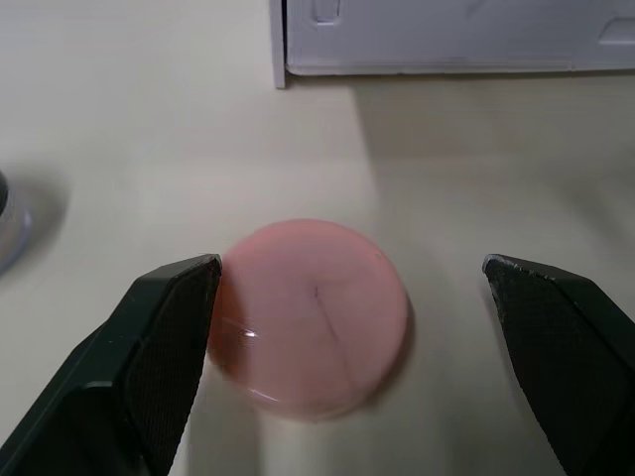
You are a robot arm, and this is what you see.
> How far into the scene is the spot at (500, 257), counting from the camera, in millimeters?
95 mm or so.
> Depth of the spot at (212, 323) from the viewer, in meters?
Its depth is about 0.097 m.
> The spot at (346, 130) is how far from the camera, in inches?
Estimated at 6.6 in.
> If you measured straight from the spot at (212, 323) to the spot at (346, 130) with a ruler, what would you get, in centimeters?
approx 10.4 cm
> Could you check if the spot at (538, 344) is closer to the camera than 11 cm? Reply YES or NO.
YES.
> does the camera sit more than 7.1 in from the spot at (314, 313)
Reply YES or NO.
NO.
